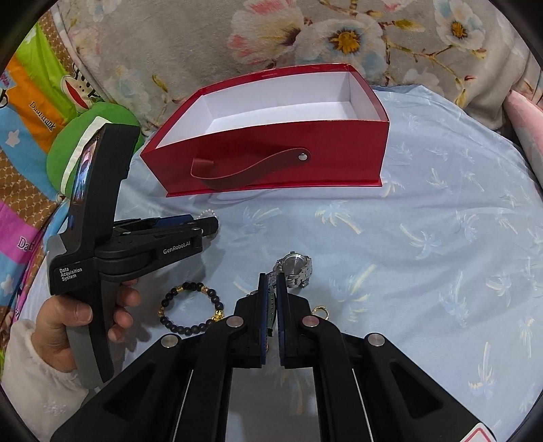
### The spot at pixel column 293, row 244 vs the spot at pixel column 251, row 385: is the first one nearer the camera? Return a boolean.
false

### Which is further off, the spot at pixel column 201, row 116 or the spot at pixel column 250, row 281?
the spot at pixel column 201, row 116

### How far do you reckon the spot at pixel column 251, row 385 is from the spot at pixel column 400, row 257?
approximately 0.171 m

